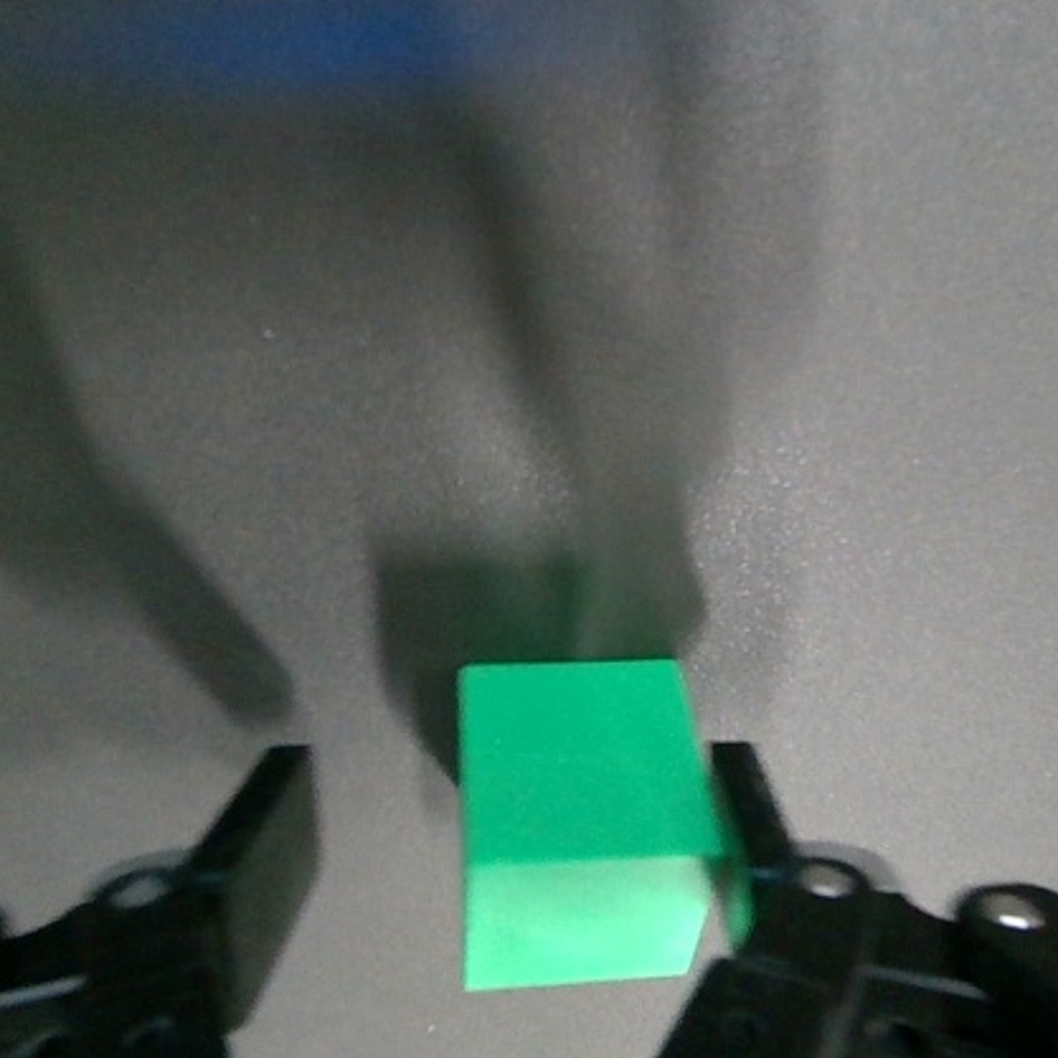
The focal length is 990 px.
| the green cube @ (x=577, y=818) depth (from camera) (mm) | 135 |
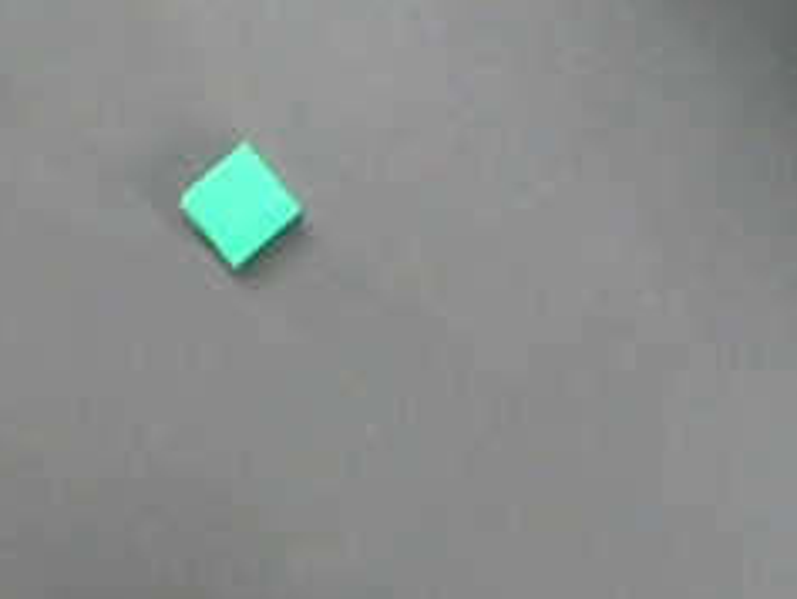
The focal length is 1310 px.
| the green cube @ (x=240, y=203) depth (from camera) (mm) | 539 |
